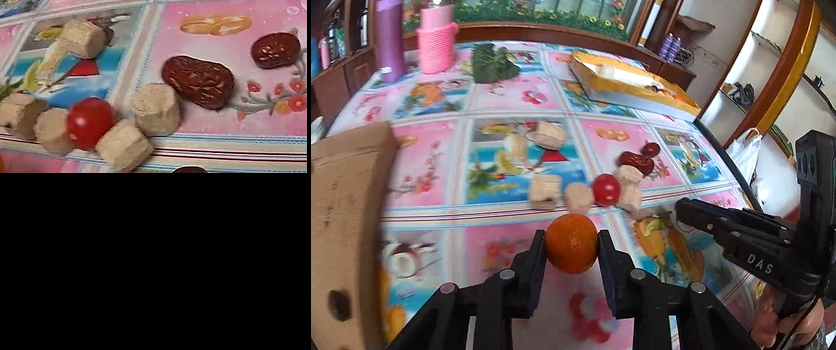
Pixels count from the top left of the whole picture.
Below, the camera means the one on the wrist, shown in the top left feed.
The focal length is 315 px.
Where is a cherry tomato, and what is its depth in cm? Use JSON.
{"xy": [89, 122], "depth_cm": 16.6}
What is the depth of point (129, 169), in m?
0.161
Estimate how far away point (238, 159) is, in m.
0.161
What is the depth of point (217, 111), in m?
0.183
